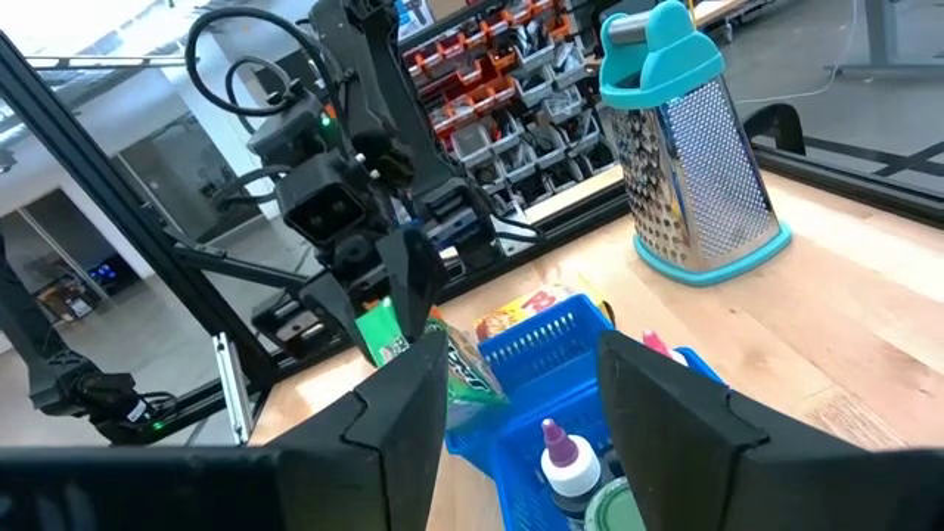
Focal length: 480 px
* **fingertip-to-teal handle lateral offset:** 151 mm right.
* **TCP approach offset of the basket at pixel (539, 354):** 282 mm.
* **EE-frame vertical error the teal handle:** 78 mm up.
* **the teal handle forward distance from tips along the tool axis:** 318 mm.
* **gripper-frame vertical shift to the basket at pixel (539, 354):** 171 mm down.
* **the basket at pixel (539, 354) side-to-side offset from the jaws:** 48 mm right.
